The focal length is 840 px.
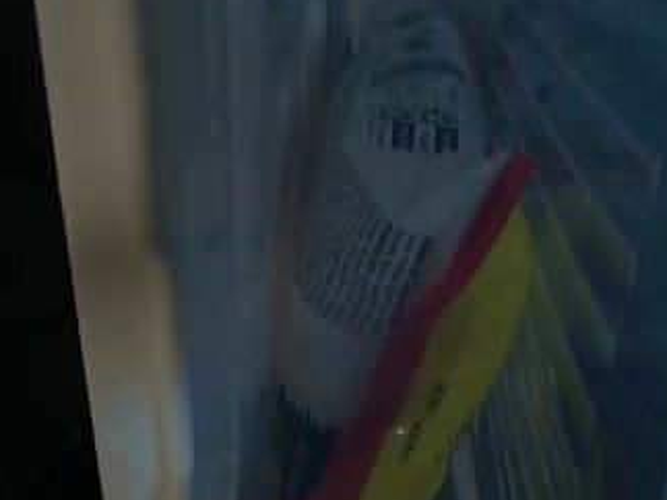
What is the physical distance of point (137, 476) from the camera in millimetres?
69

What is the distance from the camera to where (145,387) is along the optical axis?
0.065 metres

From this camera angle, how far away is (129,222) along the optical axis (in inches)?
2.44

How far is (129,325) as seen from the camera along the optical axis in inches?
2.45

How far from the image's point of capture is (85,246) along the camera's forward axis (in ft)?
0.199

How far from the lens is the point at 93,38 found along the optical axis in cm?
5.7

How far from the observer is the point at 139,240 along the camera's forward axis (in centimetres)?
6.3

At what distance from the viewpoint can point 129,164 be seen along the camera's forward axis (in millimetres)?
60

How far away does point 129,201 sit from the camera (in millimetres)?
61
